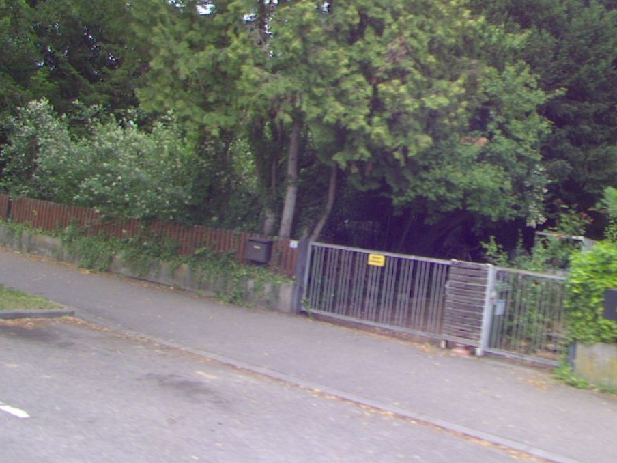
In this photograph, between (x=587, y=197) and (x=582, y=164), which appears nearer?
(x=582, y=164)

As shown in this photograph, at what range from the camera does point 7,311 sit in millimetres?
8336

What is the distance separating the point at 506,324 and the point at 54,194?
9742 millimetres

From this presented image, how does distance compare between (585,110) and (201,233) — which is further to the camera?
(585,110)

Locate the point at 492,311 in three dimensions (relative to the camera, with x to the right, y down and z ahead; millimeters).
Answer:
(2355, 976, 8385)

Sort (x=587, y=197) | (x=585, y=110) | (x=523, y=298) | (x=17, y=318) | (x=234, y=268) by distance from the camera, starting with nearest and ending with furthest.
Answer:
(x=17, y=318)
(x=523, y=298)
(x=234, y=268)
(x=585, y=110)
(x=587, y=197)

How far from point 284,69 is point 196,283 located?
12.2ft

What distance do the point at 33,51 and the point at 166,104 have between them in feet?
26.7

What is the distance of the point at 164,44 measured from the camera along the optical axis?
9259 mm

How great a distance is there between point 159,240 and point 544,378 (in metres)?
7.25

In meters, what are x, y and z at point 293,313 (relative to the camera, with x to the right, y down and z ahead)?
(-0.20, 1.20, 10.31)

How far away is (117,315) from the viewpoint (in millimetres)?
8861

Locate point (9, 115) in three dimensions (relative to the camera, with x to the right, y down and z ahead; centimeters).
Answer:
(-622, -236, 1522)

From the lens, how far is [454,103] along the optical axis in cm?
908

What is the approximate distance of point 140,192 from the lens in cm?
1327

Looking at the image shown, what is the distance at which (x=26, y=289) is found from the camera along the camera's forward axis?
9.95 metres

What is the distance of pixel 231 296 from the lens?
10970mm

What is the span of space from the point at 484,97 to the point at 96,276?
727cm

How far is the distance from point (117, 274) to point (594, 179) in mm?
10462

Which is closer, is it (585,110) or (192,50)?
(192,50)

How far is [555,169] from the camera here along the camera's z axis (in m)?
14.1

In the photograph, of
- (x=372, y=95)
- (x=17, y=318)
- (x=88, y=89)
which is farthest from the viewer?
(x=88, y=89)

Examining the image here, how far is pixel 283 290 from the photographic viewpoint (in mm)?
10399
